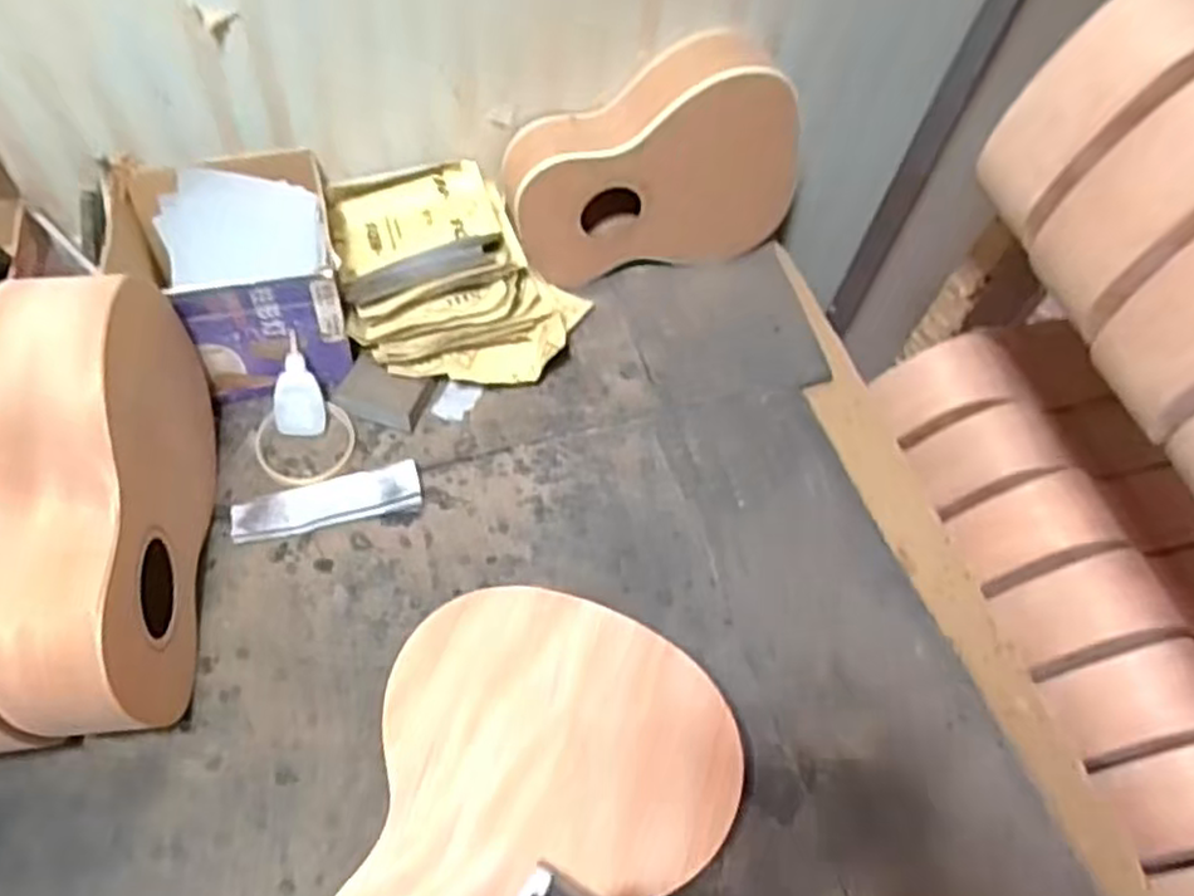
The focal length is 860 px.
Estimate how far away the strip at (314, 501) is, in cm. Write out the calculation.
Endpoints: (230, 523), (421, 483)
True size ≈ 16.3 cm
Size in the image = √((421 − 230)² + (523 − 483)²) = 195 px
Depth = focal length × true size ÷ size in the image = 860 × 16.3 ÷ 195 = 71.9 cm
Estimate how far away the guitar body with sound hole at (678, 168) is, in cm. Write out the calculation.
Endpoints: (521, 247), (797, 95)
True size ≈ 29.3 cm
Size in the image = √((797 − 521)² + (247 − 95)²) = 315 px
Depth = focal length × true size ÷ size in the image = 860 × 29.3 ÷ 315 = 80.0 cm
